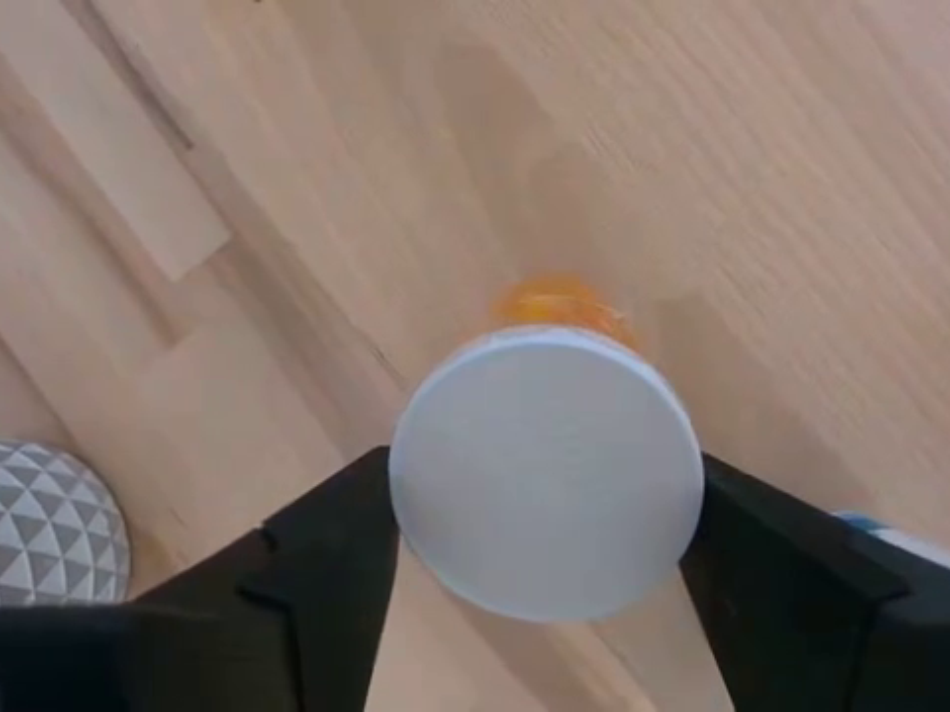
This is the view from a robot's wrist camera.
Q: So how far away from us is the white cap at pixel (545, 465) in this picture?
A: 9.0 cm from the camera.
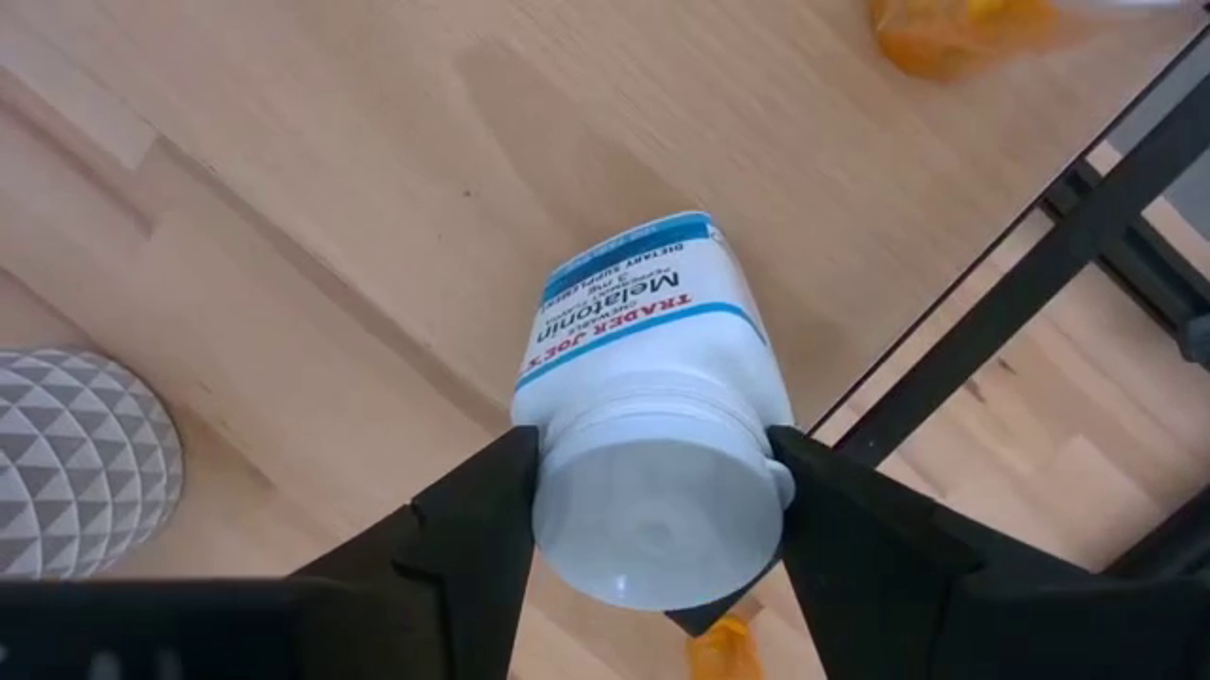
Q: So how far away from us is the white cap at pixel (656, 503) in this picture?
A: 9.0 cm from the camera.
